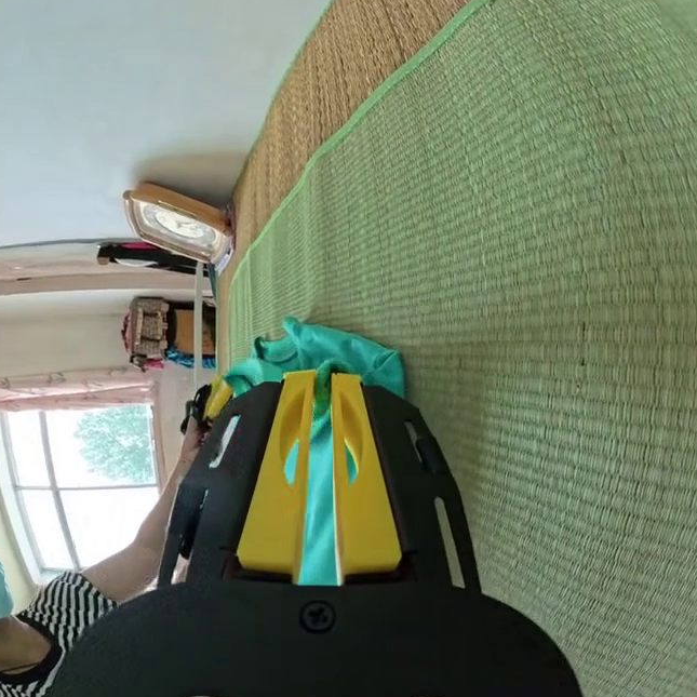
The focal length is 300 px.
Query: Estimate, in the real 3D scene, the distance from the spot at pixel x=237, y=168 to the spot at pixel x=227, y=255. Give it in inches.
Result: That's roughly 10.7 in.
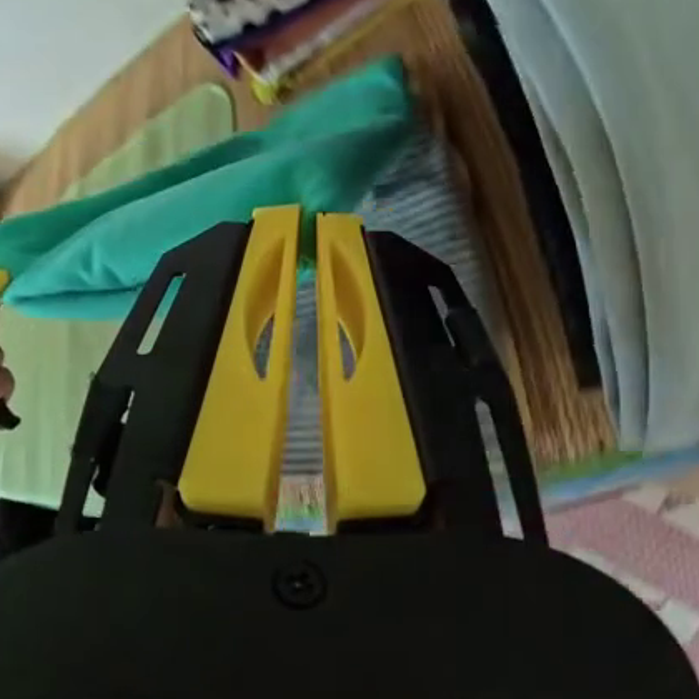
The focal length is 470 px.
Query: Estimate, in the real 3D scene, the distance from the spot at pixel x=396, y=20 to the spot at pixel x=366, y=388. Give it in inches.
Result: That's roughly 21.1 in.
